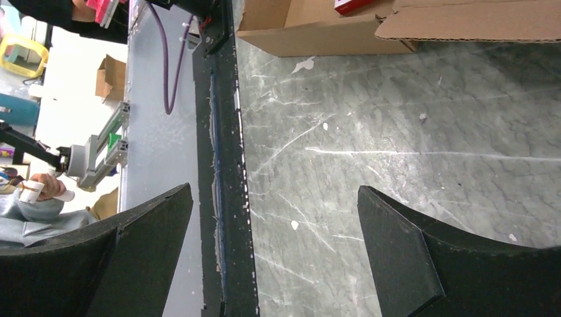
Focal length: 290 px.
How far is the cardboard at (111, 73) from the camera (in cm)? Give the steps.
Actual size ≈ 37.0 cm
Endpoints: (109, 100), (113, 58)
Size in pixels = √((113 − 109)² + (100 − 58)²) = 42 px
Distance = focal length × actual size ÷ size in pixels = 290 × 37.0 ÷ 42 = 255.5 cm
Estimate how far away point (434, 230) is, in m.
0.083
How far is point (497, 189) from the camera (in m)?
0.180
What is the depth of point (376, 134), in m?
0.247
